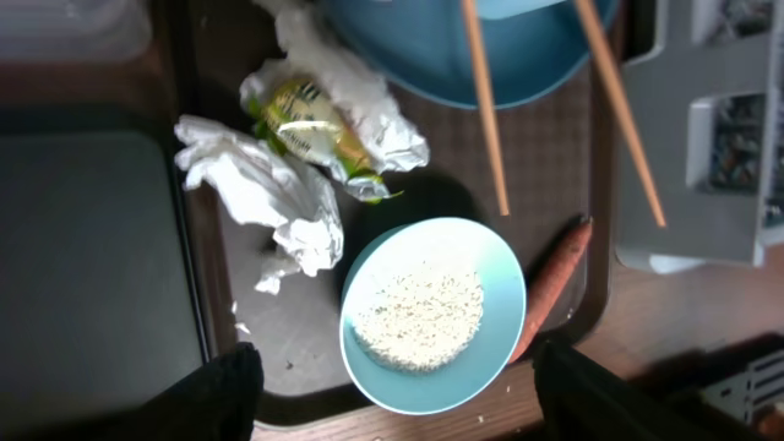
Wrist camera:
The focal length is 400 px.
Question: How should I move — left/right, up/down — so the gripper aims at the green-yellow wrapper at (311, 123)?
Answer: 0.039 meters left and 0.030 meters up

Question: Say how far the tool tip is from the pale bowl at (431, 311).
Answer: About 0.177 meters

Question: Looking at this frame, should the TCP go left to align with the carrot at (557, 288)?
Answer: No

